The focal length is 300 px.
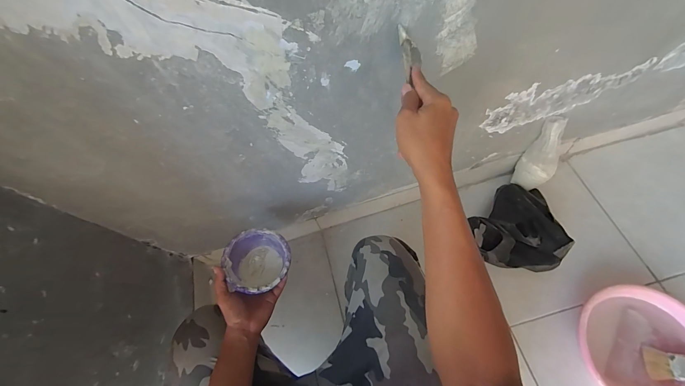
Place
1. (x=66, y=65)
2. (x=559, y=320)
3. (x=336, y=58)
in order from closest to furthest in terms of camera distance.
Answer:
(x=66, y=65) → (x=336, y=58) → (x=559, y=320)

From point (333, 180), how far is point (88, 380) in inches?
21.03

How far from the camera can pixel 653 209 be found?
2.821 feet

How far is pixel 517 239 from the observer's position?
75.0 cm

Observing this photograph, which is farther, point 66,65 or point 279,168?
point 279,168

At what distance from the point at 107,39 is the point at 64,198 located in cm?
31.1

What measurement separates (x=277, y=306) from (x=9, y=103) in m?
0.690

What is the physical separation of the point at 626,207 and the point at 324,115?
957 mm

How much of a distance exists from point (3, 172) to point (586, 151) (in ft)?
4.455

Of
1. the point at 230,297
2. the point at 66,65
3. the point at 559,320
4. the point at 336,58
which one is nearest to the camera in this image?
the point at 66,65

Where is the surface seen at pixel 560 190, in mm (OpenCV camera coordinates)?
(648, -8, 884)

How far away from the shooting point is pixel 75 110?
35.8cm

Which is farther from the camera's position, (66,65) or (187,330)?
(187,330)

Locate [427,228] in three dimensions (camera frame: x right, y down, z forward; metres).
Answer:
(0.099, 0.041, 0.346)

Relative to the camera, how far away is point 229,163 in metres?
0.524

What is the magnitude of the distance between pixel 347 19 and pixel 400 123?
0.146 metres

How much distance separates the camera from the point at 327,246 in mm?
910

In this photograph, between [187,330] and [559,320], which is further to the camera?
[559,320]

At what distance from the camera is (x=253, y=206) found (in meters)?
0.680

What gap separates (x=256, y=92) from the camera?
1.365ft

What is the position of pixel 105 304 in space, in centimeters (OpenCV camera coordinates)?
(-41.7, 19.6, 52.3)

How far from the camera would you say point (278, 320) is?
821 millimetres

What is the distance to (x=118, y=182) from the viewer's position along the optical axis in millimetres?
490
